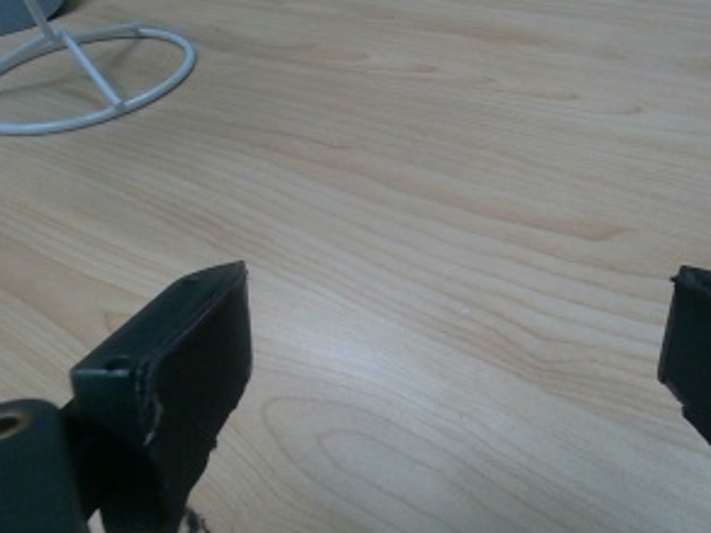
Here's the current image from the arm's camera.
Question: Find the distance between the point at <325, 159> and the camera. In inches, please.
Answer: ~10.1in

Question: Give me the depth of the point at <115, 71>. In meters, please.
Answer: ~0.356m

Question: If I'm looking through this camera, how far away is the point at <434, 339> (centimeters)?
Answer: ~17.4cm

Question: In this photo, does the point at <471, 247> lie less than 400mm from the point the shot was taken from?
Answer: yes

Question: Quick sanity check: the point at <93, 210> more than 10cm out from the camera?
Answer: yes

